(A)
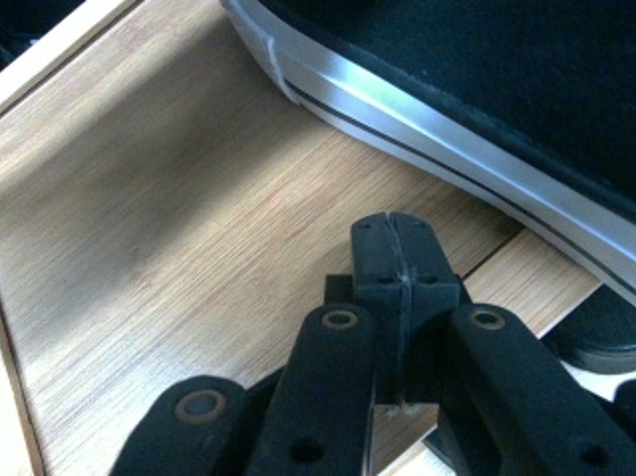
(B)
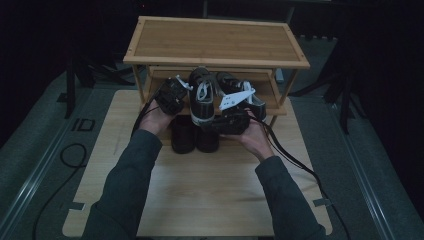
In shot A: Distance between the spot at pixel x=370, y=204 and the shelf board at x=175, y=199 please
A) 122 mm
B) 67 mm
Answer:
B
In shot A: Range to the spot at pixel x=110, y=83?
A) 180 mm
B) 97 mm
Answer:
A
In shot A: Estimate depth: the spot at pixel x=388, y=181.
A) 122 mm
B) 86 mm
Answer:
A
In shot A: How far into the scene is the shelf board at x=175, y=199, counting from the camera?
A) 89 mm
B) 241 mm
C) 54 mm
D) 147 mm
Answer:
D
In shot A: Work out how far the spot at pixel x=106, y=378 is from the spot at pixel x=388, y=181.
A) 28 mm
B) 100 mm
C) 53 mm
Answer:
B
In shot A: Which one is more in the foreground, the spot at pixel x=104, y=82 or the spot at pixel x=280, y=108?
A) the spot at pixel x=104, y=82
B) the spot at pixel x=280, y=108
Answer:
B
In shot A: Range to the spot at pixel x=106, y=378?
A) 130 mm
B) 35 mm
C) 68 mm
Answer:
A
